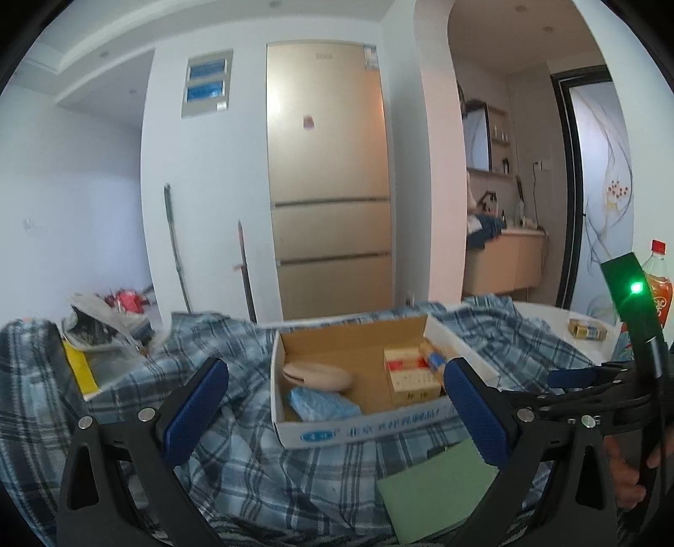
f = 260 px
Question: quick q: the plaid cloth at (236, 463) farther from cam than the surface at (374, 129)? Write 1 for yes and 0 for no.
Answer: 0

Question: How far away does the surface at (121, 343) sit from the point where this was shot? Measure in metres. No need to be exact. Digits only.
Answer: 0.29

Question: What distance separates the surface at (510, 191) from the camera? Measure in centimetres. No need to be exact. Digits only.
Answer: 171

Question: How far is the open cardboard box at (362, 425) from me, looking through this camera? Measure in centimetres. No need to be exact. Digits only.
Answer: 21

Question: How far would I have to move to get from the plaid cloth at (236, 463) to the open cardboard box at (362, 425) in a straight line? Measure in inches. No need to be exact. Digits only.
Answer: 5

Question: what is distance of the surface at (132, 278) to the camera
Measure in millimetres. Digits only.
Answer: 2548

